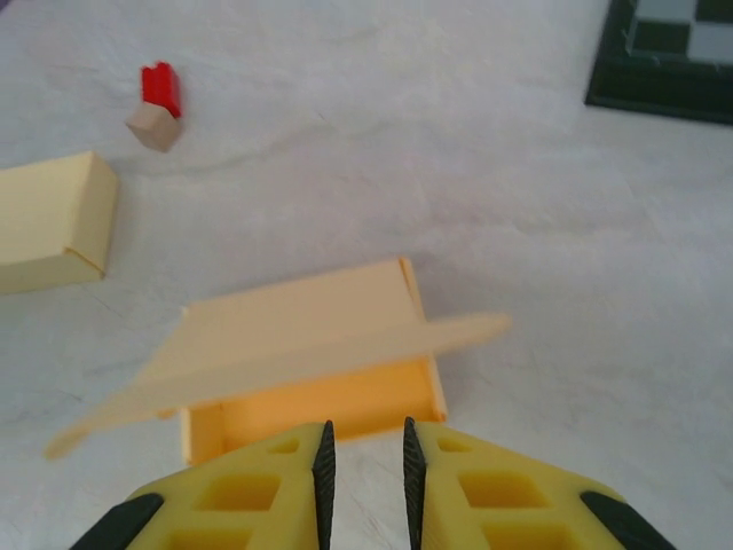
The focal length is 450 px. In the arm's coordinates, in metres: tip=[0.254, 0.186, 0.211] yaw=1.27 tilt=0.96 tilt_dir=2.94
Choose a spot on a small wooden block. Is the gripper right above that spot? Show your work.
Small wooden block: pixel (154, 125)
Going straight down, the gripper lands at: (416, 491)
Gap right in the picture ≈ -0.219 m
Gap up in the picture ≈ 0.304 m
Picture right, in the arm's axes = (cos(yaw), sin(yaw)) = (cos(1.27), sin(1.27)) = (0.296, 0.955)
Picture up, in the arm's axes = (-sin(yaw), cos(yaw)) = (-0.955, 0.296)
Move = gap right * picture right + gap up * picture up = -0.219 * (0.296, 0.955) + 0.304 * (-0.955, 0.296) = (-0.355, -0.119) m
Goal = tip + move = (0.254, 0.186) + (-0.355, -0.119) = (-0.101, 0.067) m
Length of the move = sqrt((-0.355)^2 + (-0.119)^2) = 0.374 m
Lined up (within 0.02 m)? 0.374 >= 0.02, so no
